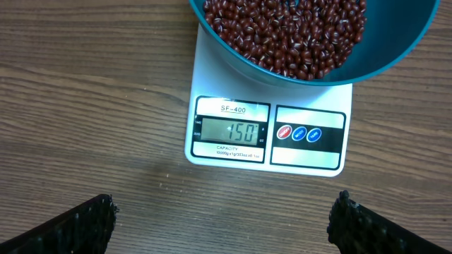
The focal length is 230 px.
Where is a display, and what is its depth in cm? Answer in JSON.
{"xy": [223, 130], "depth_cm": 21.0}
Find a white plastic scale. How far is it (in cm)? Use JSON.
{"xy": [264, 127], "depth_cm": 21.2}
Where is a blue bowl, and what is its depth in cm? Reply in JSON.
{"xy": [399, 17], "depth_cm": 16.2}
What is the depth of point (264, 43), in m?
0.18
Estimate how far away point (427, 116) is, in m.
0.25
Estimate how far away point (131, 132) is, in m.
0.22
